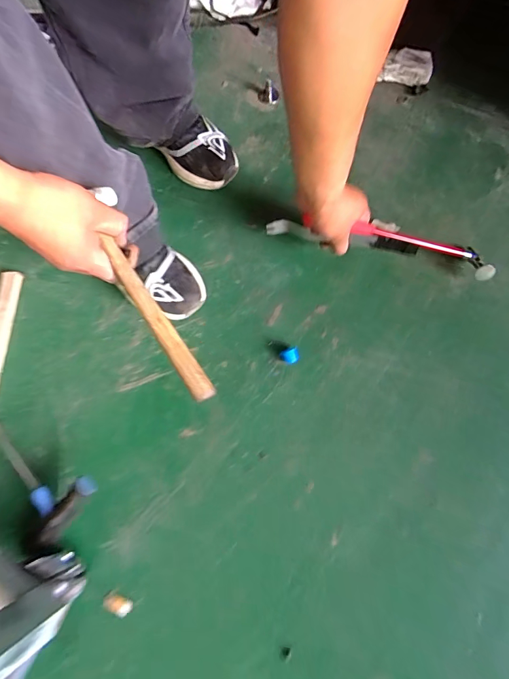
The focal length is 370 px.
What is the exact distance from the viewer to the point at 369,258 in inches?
25.25

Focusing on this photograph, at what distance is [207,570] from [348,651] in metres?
0.201

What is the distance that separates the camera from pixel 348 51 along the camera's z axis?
0.312m

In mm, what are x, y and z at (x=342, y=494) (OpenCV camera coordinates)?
(123, 218, 525)

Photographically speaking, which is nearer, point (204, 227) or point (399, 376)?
point (399, 376)

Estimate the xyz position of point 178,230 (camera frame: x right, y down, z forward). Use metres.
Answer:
(-0.136, -0.194, 0.667)

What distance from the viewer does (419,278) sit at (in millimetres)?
622

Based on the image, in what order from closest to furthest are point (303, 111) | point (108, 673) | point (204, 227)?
point (303, 111)
point (108, 673)
point (204, 227)

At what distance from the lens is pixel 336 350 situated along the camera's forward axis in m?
0.596

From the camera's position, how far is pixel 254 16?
794 millimetres

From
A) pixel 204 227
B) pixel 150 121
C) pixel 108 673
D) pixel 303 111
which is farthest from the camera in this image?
pixel 204 227

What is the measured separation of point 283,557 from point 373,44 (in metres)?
0.573

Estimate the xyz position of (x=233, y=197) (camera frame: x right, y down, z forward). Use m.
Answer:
(-0.040, -0.264, 0.698)

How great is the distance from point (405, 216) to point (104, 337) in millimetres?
551

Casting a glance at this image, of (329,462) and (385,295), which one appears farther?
(385,295)

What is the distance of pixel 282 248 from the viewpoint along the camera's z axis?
25.42 inches

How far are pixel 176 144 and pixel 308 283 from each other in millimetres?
330

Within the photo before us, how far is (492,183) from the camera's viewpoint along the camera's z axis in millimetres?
682

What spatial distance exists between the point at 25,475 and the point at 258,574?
35.1cm

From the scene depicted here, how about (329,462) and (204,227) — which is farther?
(204,227)

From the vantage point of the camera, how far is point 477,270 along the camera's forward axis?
600 mm

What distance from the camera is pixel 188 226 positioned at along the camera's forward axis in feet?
2.209

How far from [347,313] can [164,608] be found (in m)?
0.501
